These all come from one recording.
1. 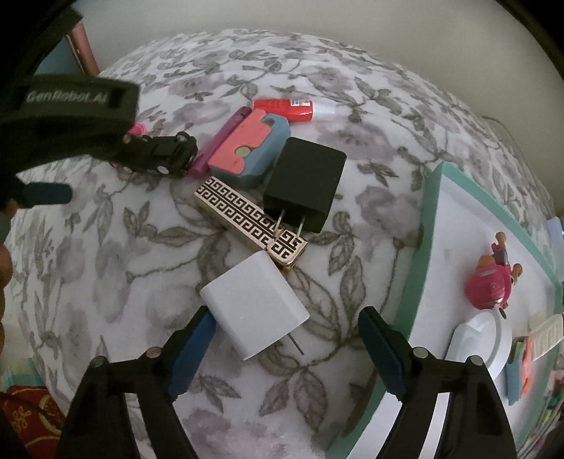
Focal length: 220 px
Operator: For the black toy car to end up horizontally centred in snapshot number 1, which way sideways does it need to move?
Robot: right
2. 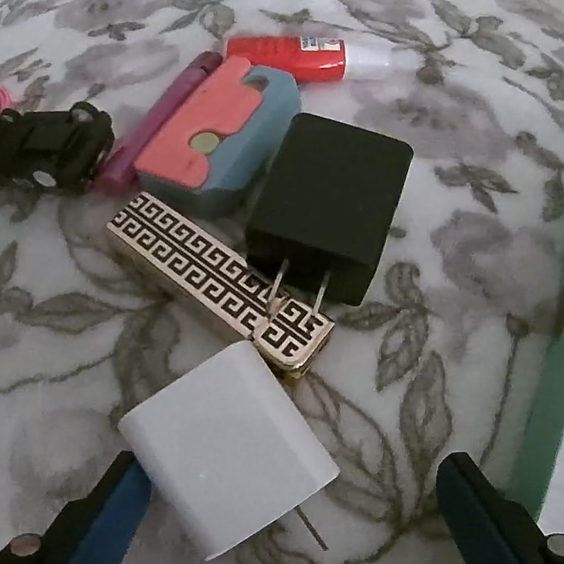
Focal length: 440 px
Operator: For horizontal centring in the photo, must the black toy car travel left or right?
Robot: right
